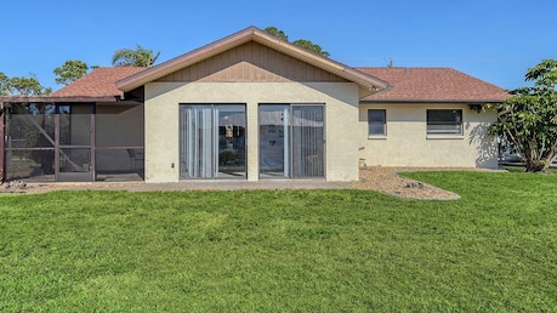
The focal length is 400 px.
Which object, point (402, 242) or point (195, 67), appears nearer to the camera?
point (402, 242)

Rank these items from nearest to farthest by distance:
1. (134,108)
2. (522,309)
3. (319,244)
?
(522,309), (319,244), (134,108)

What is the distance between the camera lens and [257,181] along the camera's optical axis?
39.3 feet

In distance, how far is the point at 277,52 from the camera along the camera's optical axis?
1201cm

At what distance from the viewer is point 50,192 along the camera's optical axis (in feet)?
33.7

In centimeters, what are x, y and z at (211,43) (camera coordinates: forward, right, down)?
(1118, -191, -325)

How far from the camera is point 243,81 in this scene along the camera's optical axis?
11.9m

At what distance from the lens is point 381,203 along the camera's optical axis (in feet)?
29.1

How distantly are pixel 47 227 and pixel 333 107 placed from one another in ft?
27.0

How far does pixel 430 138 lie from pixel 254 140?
8.88 metres

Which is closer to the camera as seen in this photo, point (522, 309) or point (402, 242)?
point (522, 309)

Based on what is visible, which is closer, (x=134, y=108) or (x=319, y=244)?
(x=319, y=244)

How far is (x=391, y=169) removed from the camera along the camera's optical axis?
16213 millimetres

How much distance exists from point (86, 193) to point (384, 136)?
39.2ft

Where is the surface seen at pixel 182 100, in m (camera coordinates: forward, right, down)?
(11.76, -2.87, -1.70)

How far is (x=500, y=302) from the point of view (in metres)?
3.99

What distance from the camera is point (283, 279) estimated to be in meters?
4.47

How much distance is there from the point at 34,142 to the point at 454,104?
16.0 meters

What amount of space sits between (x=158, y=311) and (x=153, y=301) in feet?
0.77

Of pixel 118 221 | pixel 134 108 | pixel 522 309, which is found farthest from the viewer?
pixel 134 108

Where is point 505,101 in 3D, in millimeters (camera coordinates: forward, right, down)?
(16071, 8950, -2214)

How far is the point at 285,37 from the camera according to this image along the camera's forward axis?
3304cm

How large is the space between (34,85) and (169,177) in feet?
95.1
